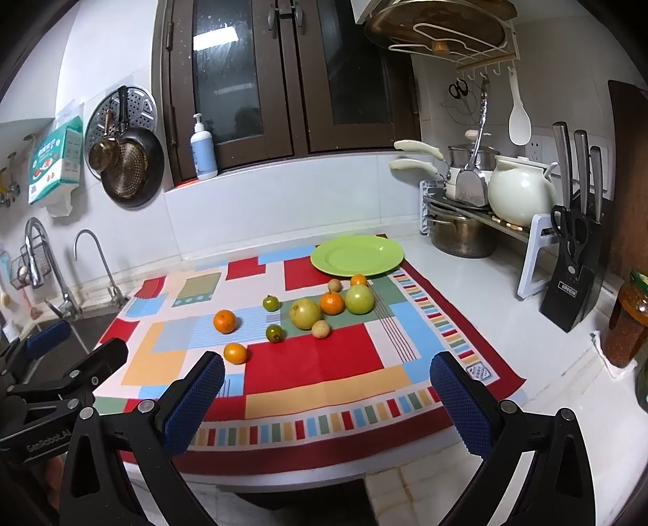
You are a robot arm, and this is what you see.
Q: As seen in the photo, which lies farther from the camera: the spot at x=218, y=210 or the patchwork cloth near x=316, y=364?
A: the spot at x=218, y=210
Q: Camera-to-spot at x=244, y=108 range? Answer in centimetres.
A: 55 centimeters
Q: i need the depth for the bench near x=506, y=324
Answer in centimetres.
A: 34 centimeters
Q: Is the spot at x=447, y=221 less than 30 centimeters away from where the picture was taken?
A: no
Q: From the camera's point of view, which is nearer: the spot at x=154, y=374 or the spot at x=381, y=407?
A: the spot at x=381, y=407
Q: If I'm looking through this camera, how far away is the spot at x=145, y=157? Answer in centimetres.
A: 45 centimeters
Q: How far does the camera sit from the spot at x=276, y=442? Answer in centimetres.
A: 22 centimeters
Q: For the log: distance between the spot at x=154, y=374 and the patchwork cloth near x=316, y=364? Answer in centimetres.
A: 27 centimeters
